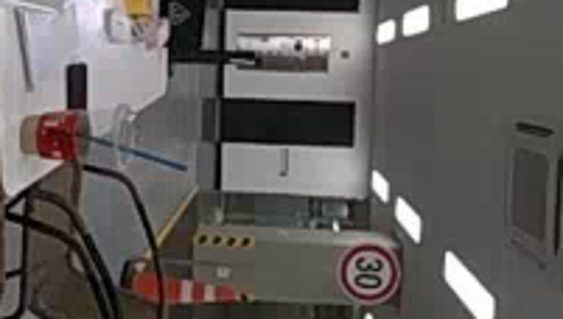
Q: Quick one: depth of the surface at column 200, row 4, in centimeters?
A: 181.9 centimeters
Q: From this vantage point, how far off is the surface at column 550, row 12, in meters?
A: 3.763 meters
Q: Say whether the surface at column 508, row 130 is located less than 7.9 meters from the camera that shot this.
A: yep
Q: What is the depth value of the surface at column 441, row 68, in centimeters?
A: 594.9 centimeters
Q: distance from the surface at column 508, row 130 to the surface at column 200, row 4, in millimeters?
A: 3163 millimeters
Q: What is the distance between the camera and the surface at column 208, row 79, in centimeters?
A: 845.7 centimeters
